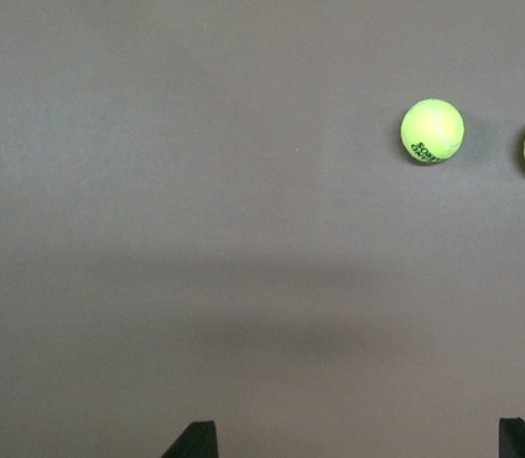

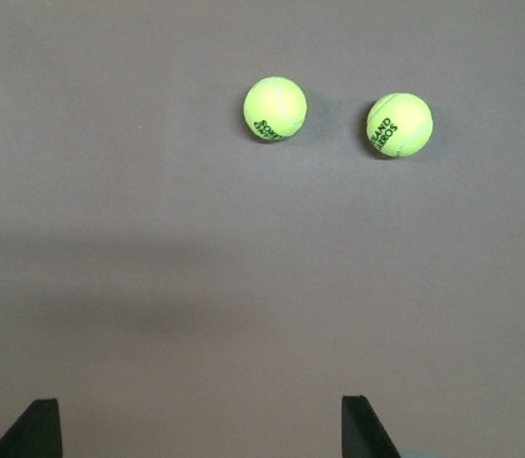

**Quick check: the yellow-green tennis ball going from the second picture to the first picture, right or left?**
right

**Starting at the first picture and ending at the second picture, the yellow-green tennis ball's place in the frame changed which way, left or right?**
left

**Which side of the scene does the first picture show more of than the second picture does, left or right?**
left

